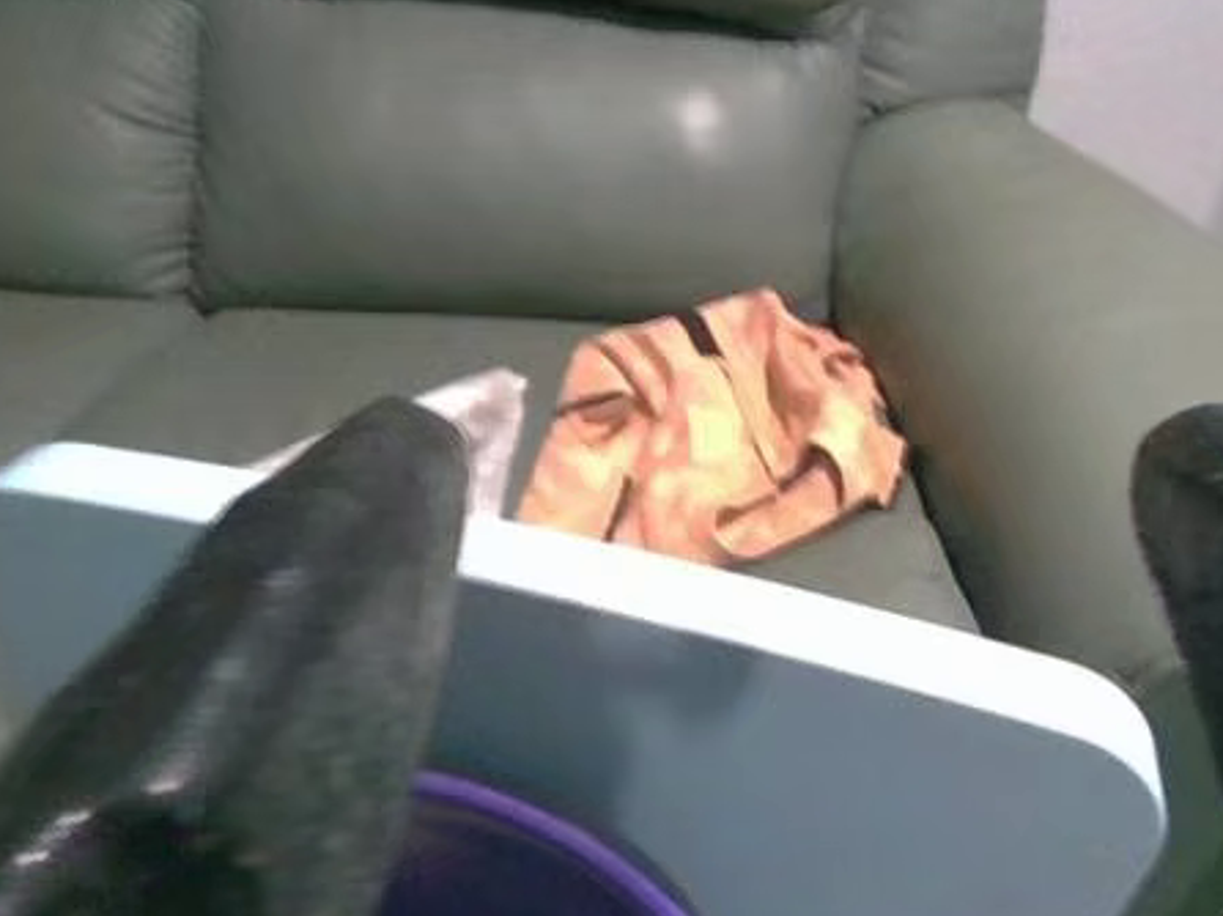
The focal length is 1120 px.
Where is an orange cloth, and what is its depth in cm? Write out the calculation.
Position in the image: (717, 434)
Endpoints: (531, 486), (877, 390)
Apparent size = √((877 - 531)² + (486 - 390)²) = 359 px
Real size ≈ 23.6 cm
Distance = focal length · real size / apparent size = 1120 · 23.6 / 359 = 73.6 cm
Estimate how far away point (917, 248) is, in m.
0.78
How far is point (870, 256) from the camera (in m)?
0.83
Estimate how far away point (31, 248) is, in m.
0.85
